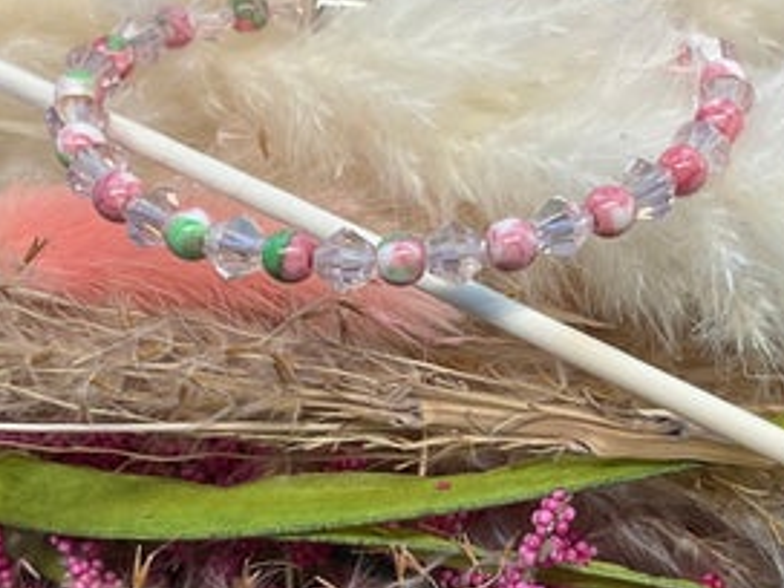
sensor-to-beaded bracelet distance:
205mm.
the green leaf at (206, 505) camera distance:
211mm.
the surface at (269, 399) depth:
205mm.
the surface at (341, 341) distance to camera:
214mm.
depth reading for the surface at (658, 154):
210mm.
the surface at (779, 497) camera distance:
210mm.
